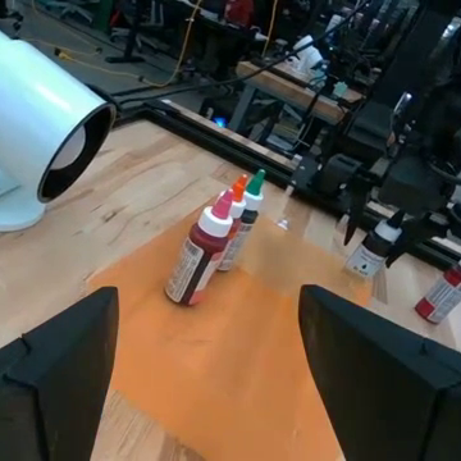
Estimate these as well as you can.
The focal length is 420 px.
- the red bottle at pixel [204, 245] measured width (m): 0.037
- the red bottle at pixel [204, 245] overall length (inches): 4.6
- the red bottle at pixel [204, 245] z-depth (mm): 370
